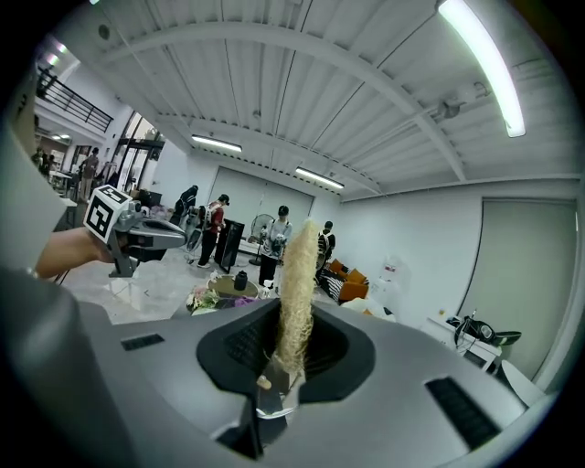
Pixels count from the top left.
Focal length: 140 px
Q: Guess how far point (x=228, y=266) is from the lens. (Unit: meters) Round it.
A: I'd estimate 2.79 m.
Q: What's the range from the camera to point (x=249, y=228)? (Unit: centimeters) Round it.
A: It's about 475 cm away.
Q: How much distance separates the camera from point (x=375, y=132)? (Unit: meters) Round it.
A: Point (x=375, y=132) sits about 1.56 m away.
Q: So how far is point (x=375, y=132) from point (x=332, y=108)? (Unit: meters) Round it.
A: Best guess: 0.71 m.
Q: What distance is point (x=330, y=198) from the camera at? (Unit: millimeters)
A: Roughly 5024 mm from the viewpoint.
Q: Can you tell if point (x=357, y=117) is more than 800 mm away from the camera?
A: yes
